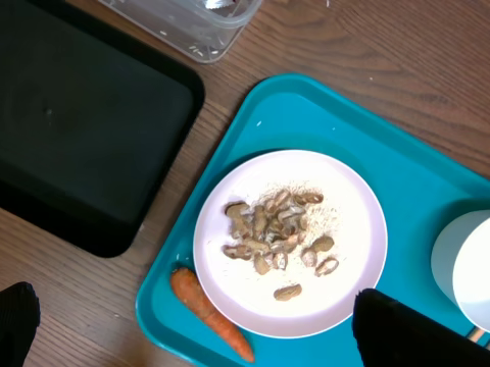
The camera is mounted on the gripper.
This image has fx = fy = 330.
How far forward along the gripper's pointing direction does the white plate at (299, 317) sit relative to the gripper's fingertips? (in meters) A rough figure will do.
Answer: The white plate at (299, 317): 0.17 meters.
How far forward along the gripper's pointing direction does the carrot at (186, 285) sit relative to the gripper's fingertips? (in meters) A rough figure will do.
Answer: The carrot at (186, 285): 0.17 meters.
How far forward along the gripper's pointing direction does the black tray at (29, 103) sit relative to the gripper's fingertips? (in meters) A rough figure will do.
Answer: The black tray at (29, 103): 0.25 meters.
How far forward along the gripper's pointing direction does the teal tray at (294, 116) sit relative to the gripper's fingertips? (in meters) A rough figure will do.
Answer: The teal tray at (294, 116): 0.25 meters.
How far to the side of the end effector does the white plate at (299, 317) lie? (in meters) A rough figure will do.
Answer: Approximately 0.10 meters right.
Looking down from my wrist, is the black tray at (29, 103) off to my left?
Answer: yes
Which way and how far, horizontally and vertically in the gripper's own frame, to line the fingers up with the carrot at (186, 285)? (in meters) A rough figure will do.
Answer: You'd move 0.01 meters left and 0.15 meters down.
